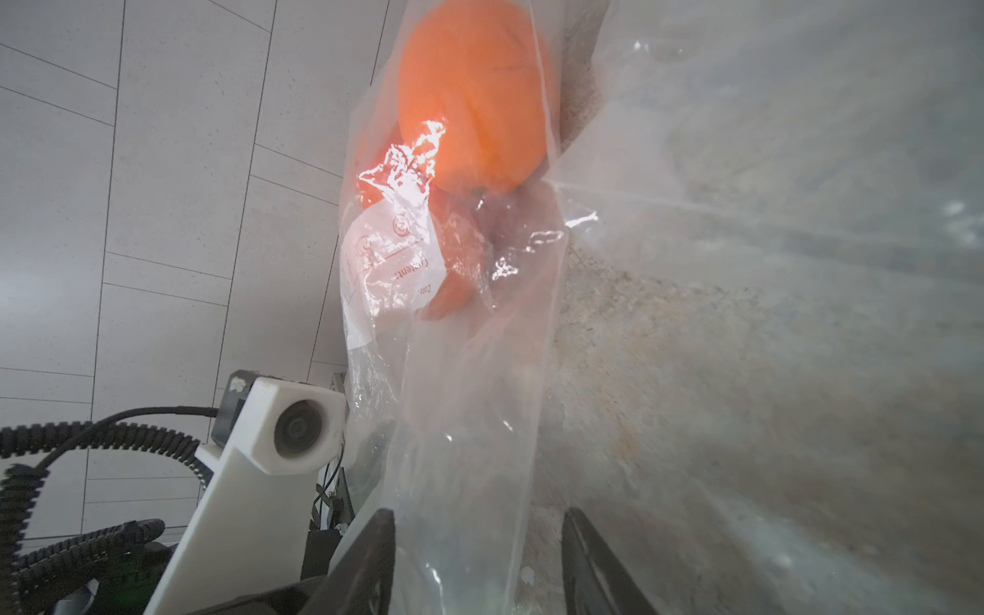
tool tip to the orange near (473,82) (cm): 14.9
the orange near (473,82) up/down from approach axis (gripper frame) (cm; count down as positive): -10.6
